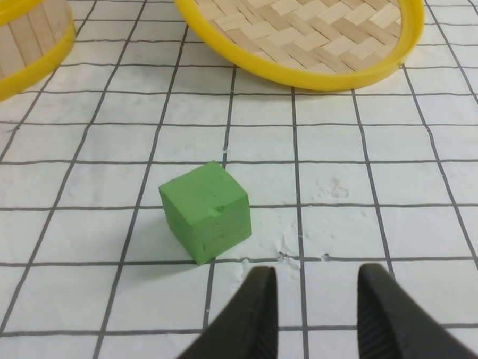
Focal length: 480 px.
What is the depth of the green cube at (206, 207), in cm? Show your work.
True size ≈ 4.7 cm
Endpoints: (187, 173), (229, 248)
Size in pixels = √((229 - 187)² + (248 - 173)²) = 86 px
Distance = focal length × true size / size in pixels = 480 × 4.7 / 86 = 26.2 cm
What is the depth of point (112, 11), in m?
0.48
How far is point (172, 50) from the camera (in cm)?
42.6
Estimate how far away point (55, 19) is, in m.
0.39
